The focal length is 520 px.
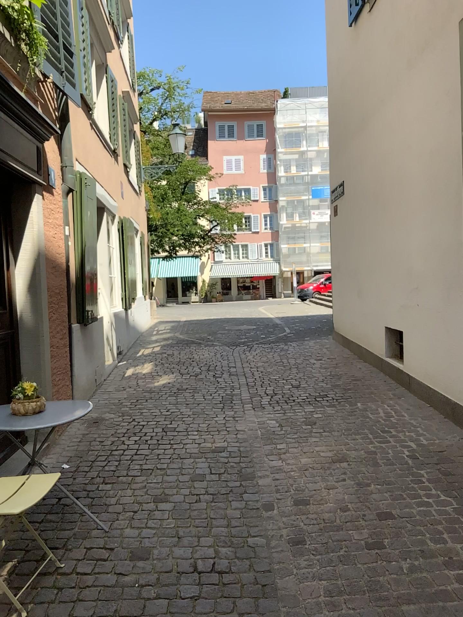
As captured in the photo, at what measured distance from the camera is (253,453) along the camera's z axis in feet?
12.6

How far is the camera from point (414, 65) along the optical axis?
4.70 metres

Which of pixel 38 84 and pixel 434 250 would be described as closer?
pixel 38 84

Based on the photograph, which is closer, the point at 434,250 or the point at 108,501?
the point at 108,501

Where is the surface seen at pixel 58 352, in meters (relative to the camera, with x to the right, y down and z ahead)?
(-1.47, 0.38, 4.34)

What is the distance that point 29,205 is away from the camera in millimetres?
4012

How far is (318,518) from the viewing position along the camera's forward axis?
2844 millimetres

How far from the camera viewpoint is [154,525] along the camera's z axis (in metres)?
2.82

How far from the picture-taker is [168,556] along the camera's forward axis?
2539mm

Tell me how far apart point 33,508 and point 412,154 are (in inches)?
168

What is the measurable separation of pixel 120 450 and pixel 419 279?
3107mm

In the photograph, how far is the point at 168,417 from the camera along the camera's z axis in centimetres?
480

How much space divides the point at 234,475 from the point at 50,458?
4.42 ft

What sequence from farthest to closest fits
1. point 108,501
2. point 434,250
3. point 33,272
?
1. point 434,250
2. point 33,272
3. point 108,501

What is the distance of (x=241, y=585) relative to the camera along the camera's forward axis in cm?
231

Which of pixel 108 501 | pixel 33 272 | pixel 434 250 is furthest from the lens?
pixel 434 250

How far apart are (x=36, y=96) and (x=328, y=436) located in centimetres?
355

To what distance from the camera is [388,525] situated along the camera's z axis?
272 centimetres

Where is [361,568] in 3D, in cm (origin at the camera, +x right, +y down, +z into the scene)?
(60, 121, 238)

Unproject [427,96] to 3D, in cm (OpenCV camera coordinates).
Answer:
(169, -183, 449)

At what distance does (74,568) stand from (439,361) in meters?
3.42

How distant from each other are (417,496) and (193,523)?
4.30 ft
